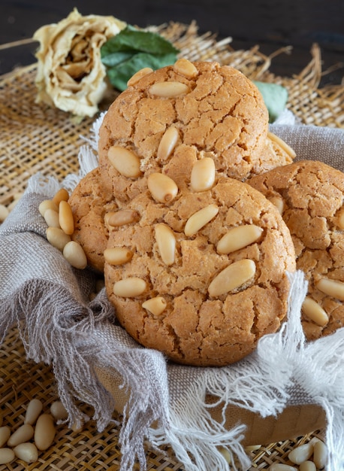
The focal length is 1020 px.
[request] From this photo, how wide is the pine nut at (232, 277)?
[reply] 0.6 cm
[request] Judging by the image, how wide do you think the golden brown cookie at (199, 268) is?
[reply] 5.6 cm
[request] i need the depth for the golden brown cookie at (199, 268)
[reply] 28.0 cm
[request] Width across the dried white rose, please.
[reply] 4.1 cm
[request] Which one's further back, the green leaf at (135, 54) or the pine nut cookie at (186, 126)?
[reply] The green leaf
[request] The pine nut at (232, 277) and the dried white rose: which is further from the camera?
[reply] The dried white rose
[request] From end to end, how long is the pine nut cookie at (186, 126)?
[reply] 5.0 cm
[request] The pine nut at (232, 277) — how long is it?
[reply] 1.5 cm
